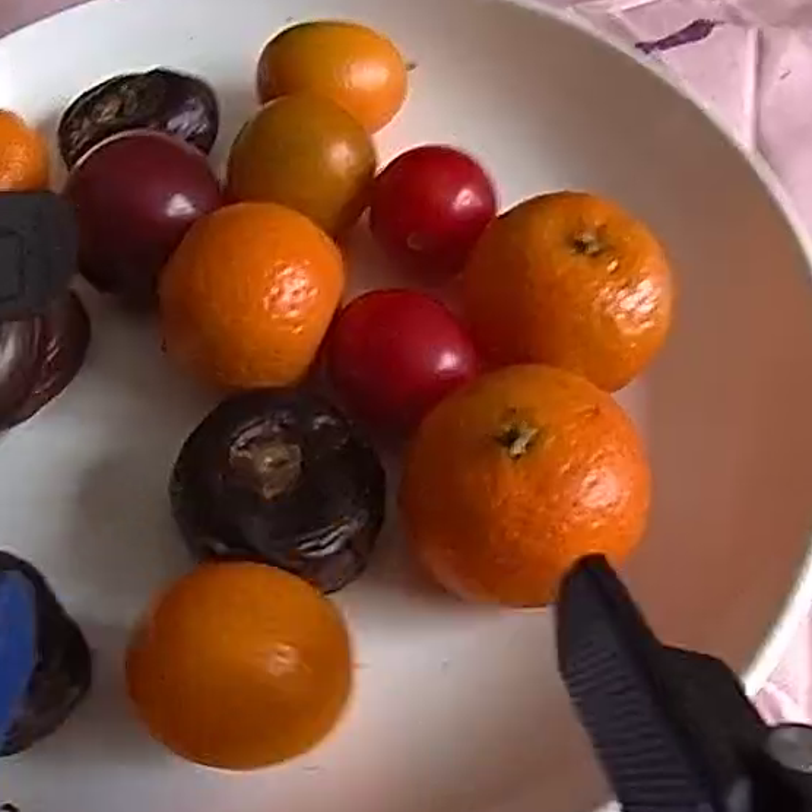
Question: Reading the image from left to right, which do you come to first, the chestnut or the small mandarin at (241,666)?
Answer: the chestnut

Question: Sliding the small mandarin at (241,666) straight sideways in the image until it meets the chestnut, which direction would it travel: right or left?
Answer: left

